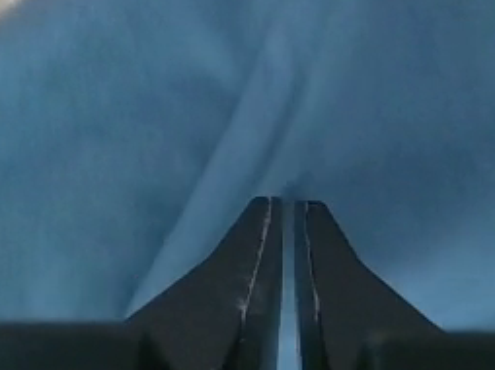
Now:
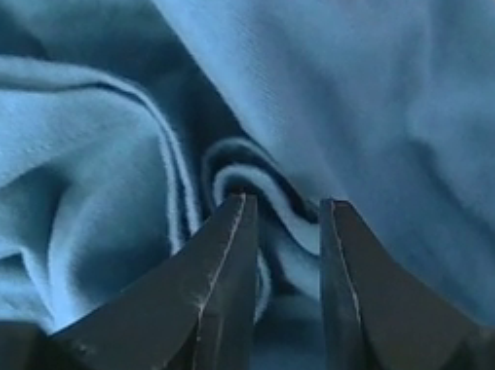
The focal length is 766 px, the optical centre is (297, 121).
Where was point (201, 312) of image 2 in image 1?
on the gripper
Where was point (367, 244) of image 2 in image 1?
on the gripper
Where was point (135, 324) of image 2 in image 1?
on the gripper
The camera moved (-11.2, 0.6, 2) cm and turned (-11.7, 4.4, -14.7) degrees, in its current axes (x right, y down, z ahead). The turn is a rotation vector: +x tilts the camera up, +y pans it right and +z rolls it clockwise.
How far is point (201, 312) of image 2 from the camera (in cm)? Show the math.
In image 1: it moves with the camera, so can't triangulate
Depth by eye ≈ 8.7 cm
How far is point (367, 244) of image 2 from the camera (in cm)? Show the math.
In image 1: it moves with the camera, so can't triangulate
Depth by eye ≈ 11.4 cm
